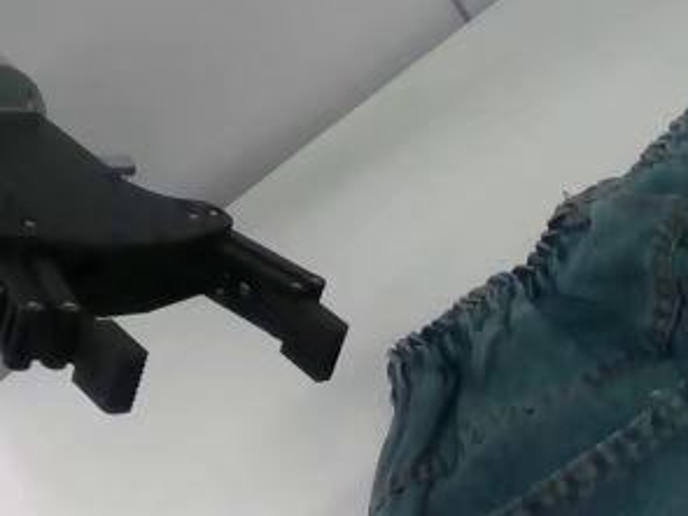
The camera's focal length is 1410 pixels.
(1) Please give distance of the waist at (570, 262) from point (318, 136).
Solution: 390 millimetres
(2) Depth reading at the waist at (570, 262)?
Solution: 513 millimetres
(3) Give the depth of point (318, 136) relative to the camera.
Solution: 882 millimetres
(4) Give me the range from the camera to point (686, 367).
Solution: 450 millimetres
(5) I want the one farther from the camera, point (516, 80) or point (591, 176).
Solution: point (516, 80)
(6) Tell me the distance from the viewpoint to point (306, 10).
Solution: 853 millimetres
